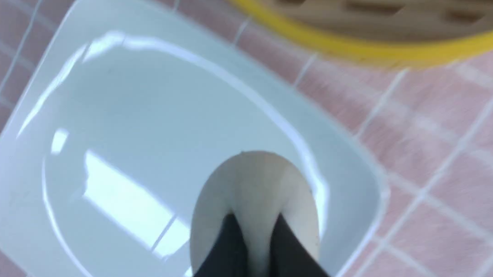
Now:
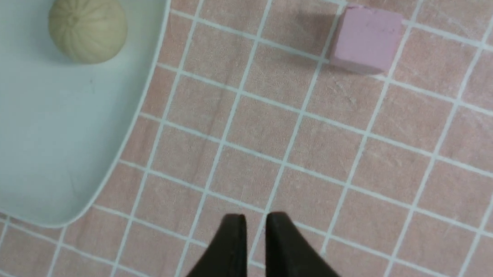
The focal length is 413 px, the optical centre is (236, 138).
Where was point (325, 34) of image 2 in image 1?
out of view
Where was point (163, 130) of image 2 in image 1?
out of view
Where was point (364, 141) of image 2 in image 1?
out of view
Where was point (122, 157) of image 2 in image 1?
out of view
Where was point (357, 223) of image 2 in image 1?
out of view
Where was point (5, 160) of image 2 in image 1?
out of view
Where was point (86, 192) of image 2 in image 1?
out of view
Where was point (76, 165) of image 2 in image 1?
out of view
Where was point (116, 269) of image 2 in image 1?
out of view
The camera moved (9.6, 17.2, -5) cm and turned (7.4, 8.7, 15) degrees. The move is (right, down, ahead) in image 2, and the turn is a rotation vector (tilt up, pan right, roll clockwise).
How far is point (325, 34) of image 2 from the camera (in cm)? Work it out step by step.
In image 1: out of view, so can't triangulate
Depth by eye: about 29.5 cm
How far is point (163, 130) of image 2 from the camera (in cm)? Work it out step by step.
In image 1: out of view, so can't triangulate
Depth by eye: about 31.7 cm
